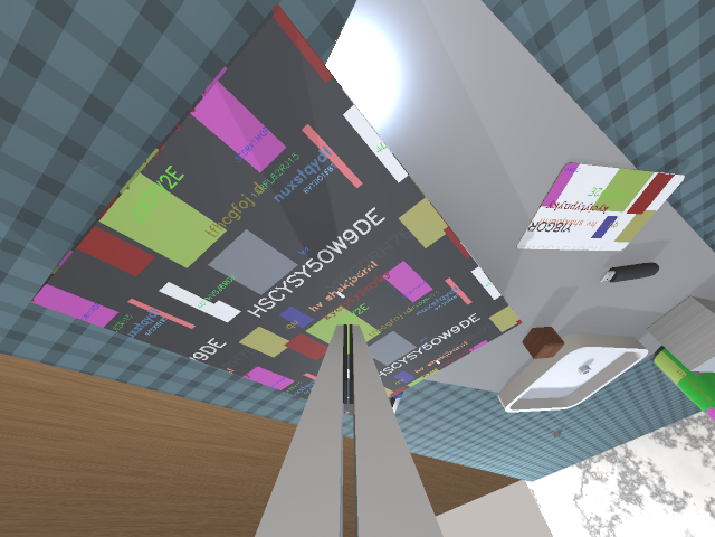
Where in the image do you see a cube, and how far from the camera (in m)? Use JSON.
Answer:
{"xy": [543, 342], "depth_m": 0.251}

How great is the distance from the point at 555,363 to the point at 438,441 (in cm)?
19.1

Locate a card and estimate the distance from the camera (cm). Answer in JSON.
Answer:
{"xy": [597, 207], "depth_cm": 18.7}

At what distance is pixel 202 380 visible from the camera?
22.4 centimetres

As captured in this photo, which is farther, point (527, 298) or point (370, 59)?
point (527, 298)

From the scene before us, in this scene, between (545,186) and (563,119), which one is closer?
(563,119)

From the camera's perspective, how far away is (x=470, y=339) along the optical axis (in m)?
0.21

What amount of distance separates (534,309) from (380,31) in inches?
8.48

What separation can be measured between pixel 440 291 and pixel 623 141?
11.8 cm

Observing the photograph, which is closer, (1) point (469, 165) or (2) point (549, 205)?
(1) point (469, 165)

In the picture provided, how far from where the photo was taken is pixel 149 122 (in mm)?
117

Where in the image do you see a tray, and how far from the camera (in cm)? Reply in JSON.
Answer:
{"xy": [568, 376], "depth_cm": 33.7}

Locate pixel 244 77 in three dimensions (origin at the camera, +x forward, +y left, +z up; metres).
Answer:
(0.094, 0.033, 0.055)

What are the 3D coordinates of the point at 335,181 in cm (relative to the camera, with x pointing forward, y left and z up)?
(12.1, 0.8, 3.2)

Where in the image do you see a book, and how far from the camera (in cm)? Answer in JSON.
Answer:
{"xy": [279, 237], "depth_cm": 13.2}

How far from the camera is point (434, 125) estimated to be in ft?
0.45

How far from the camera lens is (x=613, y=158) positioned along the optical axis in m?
0.17

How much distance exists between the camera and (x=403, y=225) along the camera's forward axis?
14.0 centimetres

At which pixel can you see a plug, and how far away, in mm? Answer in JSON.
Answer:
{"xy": [630, 272], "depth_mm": 226}

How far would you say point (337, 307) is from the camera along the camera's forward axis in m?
0.17

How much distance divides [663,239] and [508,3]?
0.661 feet

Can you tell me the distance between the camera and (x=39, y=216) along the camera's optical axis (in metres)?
0.13
